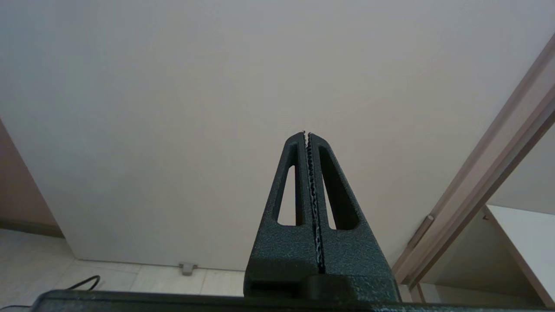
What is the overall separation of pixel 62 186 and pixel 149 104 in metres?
0.359

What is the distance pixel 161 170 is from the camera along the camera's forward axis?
616 millimetres

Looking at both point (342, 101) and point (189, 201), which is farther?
point (189, 201)

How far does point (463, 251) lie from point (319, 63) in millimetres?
603

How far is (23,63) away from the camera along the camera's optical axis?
479mm

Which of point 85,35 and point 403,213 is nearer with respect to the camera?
point 85,35

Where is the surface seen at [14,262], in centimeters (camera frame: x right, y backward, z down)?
(-75.6, -79.1, 30.1)

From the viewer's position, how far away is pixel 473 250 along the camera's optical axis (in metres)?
0.681

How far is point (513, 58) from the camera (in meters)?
0.428

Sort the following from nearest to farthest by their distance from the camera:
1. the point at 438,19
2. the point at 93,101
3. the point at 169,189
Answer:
the point at 438,19 → the point at 93,101 → the point at 169,189

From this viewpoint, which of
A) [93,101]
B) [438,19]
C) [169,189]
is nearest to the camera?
[438,19]

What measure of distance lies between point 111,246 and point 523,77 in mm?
1032

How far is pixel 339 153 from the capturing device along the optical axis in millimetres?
561

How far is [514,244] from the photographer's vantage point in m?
0.519

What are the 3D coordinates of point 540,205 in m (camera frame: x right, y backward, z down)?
(0.539, -0.566, 0.097)

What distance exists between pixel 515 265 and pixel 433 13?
68.2 cm

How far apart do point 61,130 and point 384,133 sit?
2.113 feet

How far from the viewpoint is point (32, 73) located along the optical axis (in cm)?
48.9

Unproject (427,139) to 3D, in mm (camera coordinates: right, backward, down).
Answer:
(285, -529, -35)

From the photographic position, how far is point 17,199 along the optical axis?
2.640 feet

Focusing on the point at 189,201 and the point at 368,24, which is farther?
the point at 189,201

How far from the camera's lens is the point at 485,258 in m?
0.694

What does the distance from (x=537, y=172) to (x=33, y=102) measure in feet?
3.152
